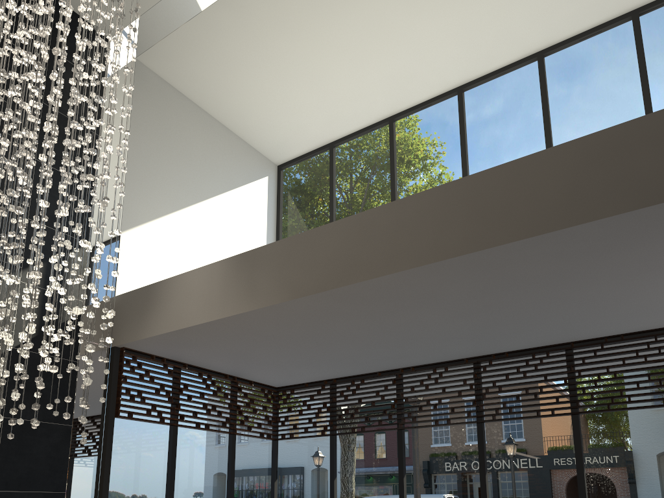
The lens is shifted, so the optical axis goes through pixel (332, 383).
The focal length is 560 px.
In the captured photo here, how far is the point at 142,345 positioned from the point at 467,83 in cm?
452

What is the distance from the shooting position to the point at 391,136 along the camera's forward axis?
665 centimetres

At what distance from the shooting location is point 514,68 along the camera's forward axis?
19.4 ft

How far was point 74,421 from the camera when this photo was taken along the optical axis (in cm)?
478

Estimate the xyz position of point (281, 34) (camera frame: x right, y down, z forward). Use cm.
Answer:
(-50, -346, 555)

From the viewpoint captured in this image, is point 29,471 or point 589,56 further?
point 589,56

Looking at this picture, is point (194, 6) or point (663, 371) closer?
point (663, 371)

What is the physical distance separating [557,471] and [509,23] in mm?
4314

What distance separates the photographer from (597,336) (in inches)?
192

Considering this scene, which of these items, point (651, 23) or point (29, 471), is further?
point (651, 23)

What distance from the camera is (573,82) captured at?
5521 mm

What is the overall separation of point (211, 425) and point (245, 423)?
65 centimetres

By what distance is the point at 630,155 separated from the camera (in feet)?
9.34

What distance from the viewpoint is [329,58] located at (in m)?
5.85

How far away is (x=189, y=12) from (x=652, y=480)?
5891 mm

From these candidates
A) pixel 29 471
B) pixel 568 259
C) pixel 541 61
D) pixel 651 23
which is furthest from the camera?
pixel 541 61

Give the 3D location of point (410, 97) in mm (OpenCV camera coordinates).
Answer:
(896, -3278, 6413)

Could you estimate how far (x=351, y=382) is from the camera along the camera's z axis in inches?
248

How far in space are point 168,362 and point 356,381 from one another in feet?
6.73

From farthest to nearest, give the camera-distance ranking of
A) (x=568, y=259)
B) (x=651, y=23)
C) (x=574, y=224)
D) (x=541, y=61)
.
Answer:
(x=541, y=61)
(x=651, y=23)
(x=568, y=259)
(x=574, y=224)

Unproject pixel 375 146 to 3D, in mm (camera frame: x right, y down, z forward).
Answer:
(525, -2877, 6804)

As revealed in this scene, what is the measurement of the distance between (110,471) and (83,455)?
0.29m

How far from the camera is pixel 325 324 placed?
4.53 meters
